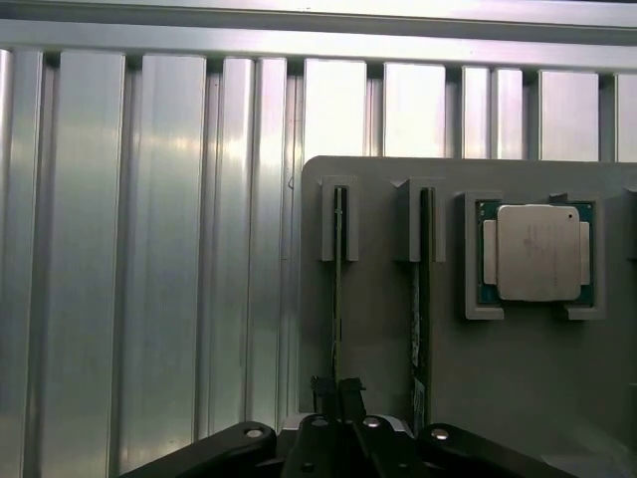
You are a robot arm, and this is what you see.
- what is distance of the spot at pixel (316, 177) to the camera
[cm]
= 19
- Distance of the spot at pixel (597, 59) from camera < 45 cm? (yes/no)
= yes
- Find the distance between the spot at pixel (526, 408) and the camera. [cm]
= 18
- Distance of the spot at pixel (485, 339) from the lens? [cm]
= 18
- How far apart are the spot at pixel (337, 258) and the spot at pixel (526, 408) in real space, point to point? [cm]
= 12
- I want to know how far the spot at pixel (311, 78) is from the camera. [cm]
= 19
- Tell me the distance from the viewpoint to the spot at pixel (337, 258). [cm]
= 16
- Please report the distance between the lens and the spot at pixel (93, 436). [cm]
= 18
